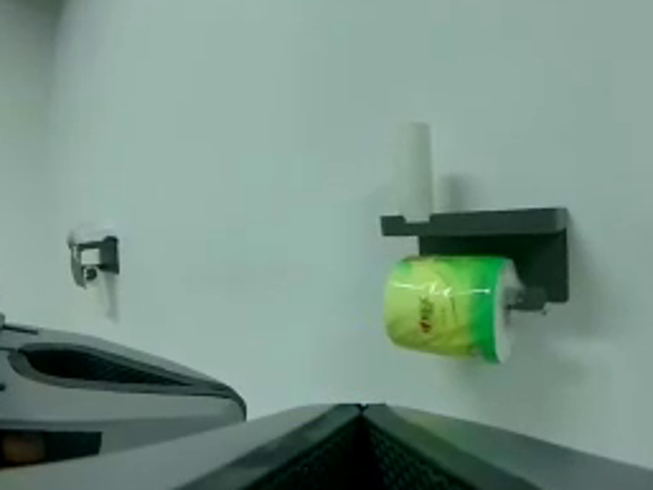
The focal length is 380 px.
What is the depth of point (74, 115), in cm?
125.2
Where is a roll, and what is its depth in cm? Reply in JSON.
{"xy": [445, 303], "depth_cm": 30.4}
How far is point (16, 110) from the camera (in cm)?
147.2
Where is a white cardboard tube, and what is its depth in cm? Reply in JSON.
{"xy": [415, 184], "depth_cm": 36.8}
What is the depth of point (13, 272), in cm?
143.3
